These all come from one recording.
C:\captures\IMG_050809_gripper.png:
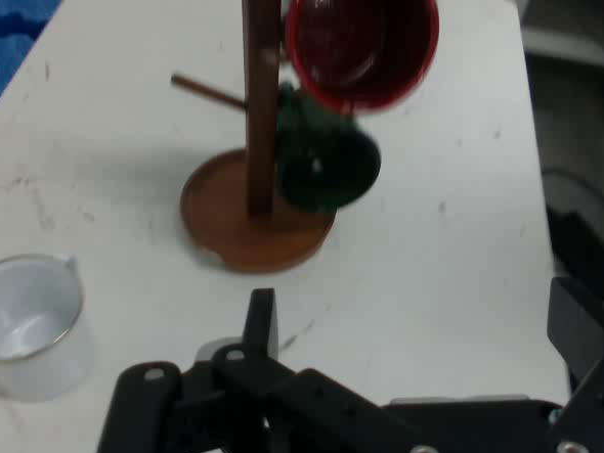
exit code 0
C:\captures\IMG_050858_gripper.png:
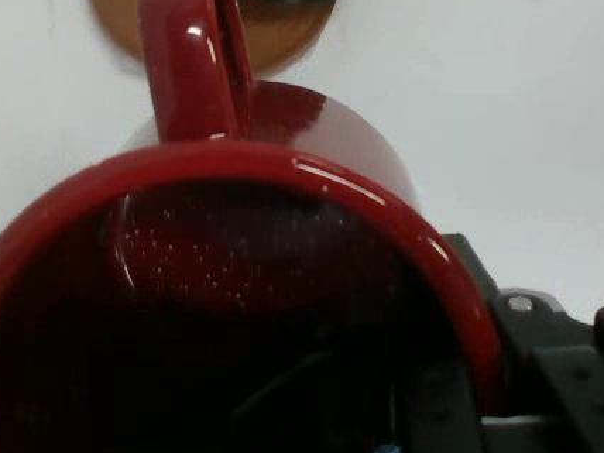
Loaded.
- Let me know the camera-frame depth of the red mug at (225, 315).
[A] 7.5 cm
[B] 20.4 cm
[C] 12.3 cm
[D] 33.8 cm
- B
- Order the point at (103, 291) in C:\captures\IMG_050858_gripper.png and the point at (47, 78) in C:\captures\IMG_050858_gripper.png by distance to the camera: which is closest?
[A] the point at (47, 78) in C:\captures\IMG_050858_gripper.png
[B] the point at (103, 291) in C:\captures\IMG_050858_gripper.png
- B
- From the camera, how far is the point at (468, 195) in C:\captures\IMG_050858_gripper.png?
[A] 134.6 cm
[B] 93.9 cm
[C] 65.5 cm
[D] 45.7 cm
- D
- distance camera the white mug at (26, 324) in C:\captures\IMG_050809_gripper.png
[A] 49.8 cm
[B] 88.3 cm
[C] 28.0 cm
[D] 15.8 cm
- A
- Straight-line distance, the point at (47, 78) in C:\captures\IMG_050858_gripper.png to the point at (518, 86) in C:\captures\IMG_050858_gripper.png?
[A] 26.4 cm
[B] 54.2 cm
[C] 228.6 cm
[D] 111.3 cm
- A
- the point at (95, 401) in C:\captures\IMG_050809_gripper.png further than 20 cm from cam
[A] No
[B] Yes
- B
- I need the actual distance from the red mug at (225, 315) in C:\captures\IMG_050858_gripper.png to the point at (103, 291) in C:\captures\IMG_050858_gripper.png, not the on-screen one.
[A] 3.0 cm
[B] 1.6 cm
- A
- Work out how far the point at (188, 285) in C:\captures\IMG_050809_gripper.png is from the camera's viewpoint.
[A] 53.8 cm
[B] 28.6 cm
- A
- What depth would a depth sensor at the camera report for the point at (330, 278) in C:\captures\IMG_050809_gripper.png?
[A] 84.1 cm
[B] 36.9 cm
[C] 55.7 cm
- C
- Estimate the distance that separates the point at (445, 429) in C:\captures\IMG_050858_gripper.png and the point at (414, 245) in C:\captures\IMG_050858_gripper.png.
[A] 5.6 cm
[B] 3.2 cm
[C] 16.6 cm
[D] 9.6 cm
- B
